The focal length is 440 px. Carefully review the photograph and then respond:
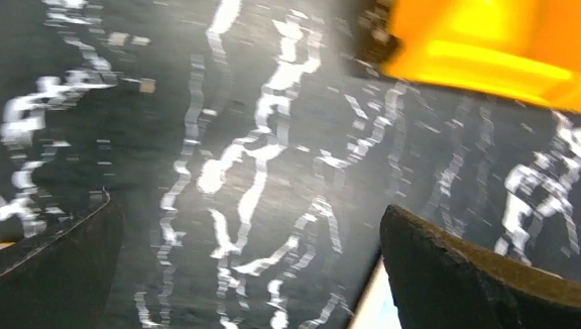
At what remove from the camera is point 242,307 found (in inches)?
11.10

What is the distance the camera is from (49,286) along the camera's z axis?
0.093 metres

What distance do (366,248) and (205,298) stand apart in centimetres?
11.1

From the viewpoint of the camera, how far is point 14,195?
0.226m

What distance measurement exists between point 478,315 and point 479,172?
24.0cm

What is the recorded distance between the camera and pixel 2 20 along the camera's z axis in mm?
205

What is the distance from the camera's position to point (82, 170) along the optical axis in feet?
0.765

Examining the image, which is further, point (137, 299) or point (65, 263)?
point (137, 299)

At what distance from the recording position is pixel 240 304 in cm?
28.1

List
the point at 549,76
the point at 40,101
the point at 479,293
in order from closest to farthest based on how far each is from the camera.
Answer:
the point at 479,293 < the point at 40,101 < the point at 549,76

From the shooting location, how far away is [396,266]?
0.438 ft

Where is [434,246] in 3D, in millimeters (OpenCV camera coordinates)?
(34, 20, 107)

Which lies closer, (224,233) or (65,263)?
(65,263)

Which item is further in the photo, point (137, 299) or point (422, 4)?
point (137, 299)

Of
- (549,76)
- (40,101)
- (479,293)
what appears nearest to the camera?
(479,293)

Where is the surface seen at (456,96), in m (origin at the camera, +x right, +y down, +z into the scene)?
(0.106, -0.044, 0.288)

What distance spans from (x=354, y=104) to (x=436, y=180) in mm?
80

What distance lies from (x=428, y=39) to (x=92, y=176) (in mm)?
190

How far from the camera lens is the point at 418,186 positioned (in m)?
0.296

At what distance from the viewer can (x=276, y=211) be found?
0.892 ft

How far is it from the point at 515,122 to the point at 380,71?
0.354ft

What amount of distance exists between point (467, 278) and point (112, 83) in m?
0.200

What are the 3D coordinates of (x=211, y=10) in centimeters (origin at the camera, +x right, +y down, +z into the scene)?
(-4.3, -8.3, 23.2)
